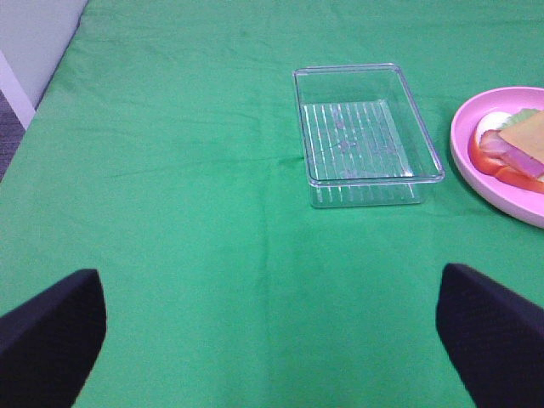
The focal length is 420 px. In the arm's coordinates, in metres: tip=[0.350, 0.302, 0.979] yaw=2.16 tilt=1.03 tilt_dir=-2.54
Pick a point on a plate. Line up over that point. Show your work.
Plate: at (524, 204)
Spot straight below the gripper: below the image
Gap right in the image ≈ 0.263 m
Gap up in the image ≈ 0.207 m
Image right, in the arm's axes = (cos(yaw), sin(yaw)) = (cos(2.16), sin(2.16)) = (-0.556, 0.831)
Image up, in the arm's axes = (-sin(yaw), cos(yaw)) = (-0.831, -0.556)
Move = gap right × image right + gap up × image up = 0.263 × (-0.556, 0.831) + 0.207 × (-0.831, -0.556) = (-0.318, 0.103) m
Goal = tip + move = (0.350, 0.302) + (-0.318, 0.103) = (0.032, 0.405) m
Length of the move = √((-0.318)² + 0.103²) = 0.334 m
Lined up before moving (within 0.02 m)? 0.334 ≥ 0.02, so no
